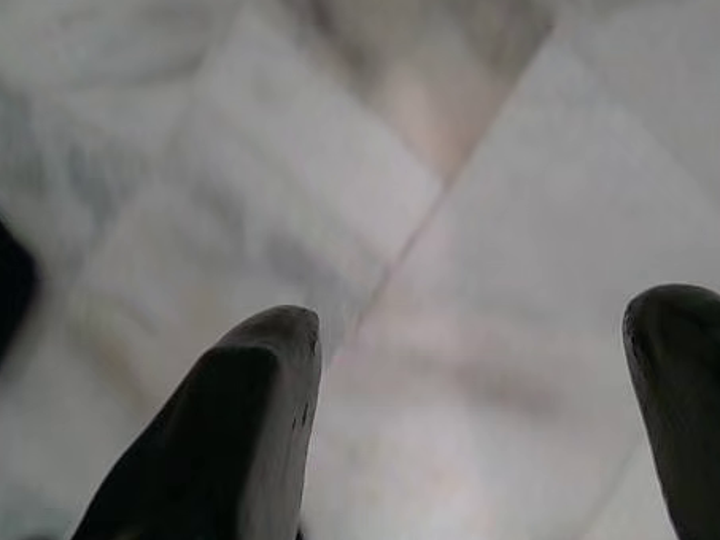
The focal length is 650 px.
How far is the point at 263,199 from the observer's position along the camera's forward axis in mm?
703

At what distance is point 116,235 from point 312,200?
210 mm

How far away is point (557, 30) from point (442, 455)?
1.621 ft

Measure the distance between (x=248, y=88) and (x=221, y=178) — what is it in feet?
0.35

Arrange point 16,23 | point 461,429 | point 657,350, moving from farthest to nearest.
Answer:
point 16,23 > point 461,429 > point 657,350

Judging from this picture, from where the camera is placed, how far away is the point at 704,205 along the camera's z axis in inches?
28.32

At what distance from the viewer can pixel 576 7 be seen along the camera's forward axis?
29.30 inches

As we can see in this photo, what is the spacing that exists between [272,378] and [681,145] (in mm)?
778

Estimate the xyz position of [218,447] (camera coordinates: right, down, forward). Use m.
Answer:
(-0.013, 0.017, 0.062)

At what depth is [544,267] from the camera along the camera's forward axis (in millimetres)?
693

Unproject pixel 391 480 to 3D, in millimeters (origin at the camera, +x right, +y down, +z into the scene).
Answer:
(34, 221, 664)

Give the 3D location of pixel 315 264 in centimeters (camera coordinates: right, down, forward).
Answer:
(-4.6, -0.5, 69.3)

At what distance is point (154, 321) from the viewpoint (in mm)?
686

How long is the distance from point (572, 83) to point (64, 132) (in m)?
0.57

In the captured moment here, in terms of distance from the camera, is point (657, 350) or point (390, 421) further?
point (390, 421)

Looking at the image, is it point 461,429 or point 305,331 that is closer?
point 305,331

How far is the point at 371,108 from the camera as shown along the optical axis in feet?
2.36

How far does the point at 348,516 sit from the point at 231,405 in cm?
64.0

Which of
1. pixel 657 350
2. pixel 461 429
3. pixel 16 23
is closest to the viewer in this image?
pixel 657 350

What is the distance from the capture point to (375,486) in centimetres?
66.3

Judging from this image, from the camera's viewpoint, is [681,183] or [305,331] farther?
[681,183]

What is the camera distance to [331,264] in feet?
2.27

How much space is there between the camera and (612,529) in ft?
2.16
